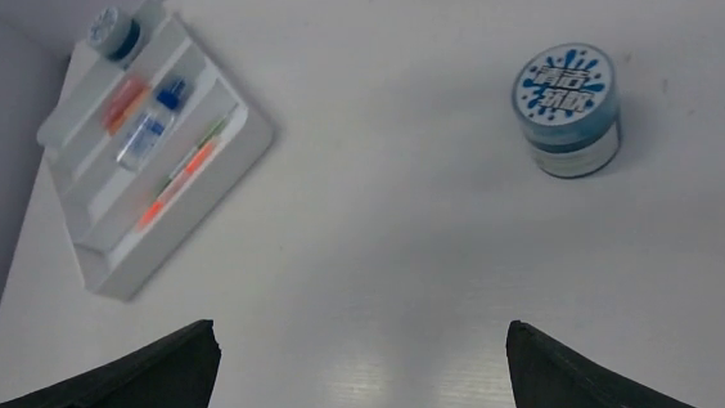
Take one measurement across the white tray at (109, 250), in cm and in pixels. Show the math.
Real span ~ 26.9 cm
Opposite edges: (67, 227), (215, 65)
Span in the image = sqrt((215 - 67)**2 + (227 - 65)**2) = 219 px
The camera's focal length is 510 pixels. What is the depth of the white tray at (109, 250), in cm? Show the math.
Distance from the camera = focal length * real span / span in the image = 510 * 26.9 / 219 = 62.6 cm
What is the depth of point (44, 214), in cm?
71.4
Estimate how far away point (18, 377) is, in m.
0.627
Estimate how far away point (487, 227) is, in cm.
39.0
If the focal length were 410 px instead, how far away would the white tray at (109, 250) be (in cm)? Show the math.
Distance from the camera = focal length * real span / span in the image = 410 * 26.9 / 219 = 50.4 cm
